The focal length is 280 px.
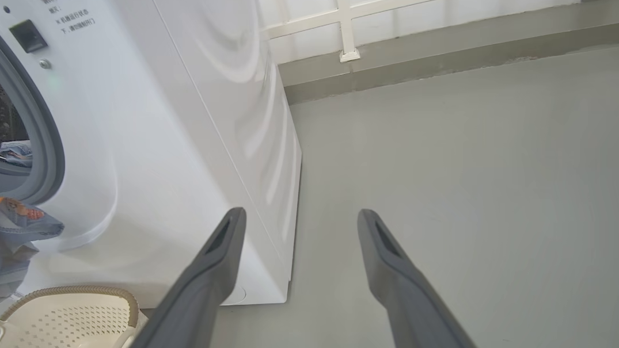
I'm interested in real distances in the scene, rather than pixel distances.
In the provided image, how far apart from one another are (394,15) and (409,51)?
0.490 feet

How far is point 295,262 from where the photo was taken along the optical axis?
50.4 centimetres

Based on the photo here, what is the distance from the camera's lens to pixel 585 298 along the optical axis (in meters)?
0.36

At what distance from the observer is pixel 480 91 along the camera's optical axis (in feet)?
2.66

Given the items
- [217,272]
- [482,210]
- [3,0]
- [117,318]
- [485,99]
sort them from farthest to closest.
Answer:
[485,99] > [482,210] > [117,318] > [3,0] > [217,272]

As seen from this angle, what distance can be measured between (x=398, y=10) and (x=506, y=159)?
0.63 m

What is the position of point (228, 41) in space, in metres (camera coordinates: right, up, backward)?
(-0.100, 0.165, -0.339)

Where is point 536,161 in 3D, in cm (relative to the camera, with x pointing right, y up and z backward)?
(44.3, 2.5, -56.2)

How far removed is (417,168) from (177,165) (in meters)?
0.52

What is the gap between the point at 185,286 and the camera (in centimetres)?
6.4

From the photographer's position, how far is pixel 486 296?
1.301ft

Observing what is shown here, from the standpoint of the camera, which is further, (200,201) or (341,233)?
(341,233)

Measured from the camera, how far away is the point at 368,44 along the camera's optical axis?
1.01 m

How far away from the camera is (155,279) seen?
395mm

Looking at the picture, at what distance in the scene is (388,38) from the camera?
3.283 ft

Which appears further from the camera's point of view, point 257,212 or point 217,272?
point 257,212

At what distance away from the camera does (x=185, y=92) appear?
0.23m

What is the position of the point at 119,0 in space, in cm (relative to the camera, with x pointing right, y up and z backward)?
(-12.4, 11.4, -17.0)

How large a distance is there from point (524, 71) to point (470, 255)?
0.69m

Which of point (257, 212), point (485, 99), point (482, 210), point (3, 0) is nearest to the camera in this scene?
point (3, 0)

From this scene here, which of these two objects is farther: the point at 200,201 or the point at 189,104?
the point at 200,201

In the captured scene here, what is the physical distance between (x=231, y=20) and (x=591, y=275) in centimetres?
58.9

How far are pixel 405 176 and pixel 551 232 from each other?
25.4cm
